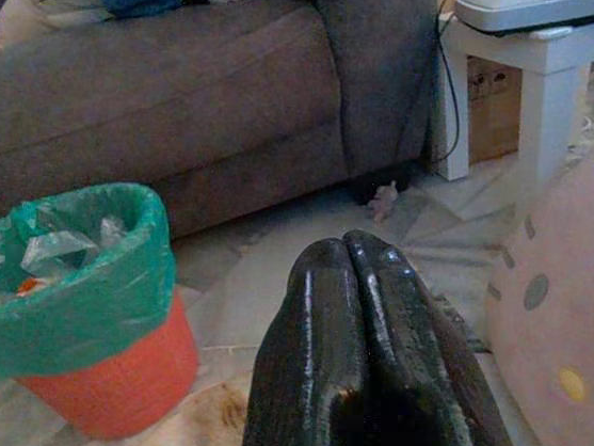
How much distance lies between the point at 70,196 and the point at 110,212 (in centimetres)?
6.7

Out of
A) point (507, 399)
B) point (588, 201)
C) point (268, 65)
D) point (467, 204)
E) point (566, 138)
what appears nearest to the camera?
point (588, 201)

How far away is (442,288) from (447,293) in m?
0.016

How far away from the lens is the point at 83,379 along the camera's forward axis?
1.722 ft

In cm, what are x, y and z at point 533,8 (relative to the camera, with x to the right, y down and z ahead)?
(30.7, -27.9, 54.6)

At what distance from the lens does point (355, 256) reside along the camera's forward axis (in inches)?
3.21

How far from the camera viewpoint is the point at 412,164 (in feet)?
3.150

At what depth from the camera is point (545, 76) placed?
0.572m

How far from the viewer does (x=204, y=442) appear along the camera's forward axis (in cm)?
57.5

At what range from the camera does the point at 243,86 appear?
731 mm

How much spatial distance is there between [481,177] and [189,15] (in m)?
0.688

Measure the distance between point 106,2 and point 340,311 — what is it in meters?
0.876

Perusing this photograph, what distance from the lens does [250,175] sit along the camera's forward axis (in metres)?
0.842

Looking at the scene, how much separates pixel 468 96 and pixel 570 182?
492 millimetres

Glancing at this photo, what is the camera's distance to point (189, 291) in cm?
85.6

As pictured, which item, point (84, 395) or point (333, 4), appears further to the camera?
point (333, 4)

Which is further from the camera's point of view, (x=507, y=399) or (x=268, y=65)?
(x=268, y=65)

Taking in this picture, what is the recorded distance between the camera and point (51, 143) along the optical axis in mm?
689

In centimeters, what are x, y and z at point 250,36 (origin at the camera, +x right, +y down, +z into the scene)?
(-7.7, -30.7, 71.8)

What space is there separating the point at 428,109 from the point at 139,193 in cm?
59.7

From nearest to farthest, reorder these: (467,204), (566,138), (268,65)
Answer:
(566,138)
(268,65)
(467,204)

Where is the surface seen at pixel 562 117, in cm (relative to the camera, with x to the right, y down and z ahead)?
(38.0, -15.1, 60.1)

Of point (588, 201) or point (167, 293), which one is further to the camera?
point (167, 293)
